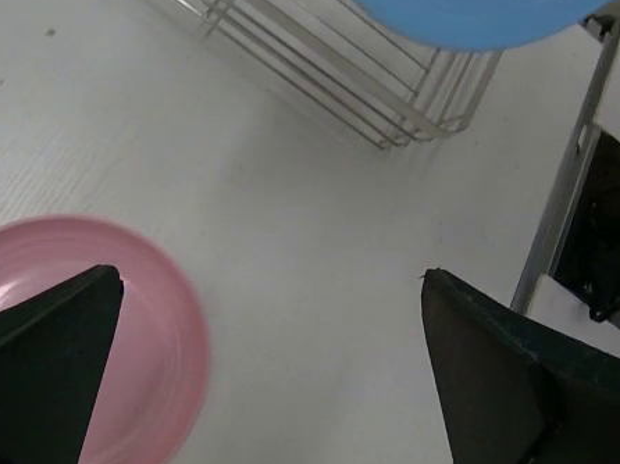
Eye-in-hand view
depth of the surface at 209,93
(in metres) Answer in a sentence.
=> The surface at 209,93 has a depth from the camera of 0.453 meters.
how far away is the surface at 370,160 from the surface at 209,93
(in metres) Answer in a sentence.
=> Taking depth into account, the surface at 209,93 and the surface at 370,160 are 0.159 meters apart.
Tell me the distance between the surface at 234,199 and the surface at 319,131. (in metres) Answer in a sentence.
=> Between the surface at 234,199 and the surface at 319,131, the distance is 0.104 meters.
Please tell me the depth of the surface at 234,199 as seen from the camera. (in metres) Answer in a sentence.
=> The surface at 234,199 lies at roughly 0.448 meters from the camera.
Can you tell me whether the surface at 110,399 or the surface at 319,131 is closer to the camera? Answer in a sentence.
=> When the surface at 110,399 and the surface at 319,131 are compared by distance to the camera, the closer is the surface at 110,399.
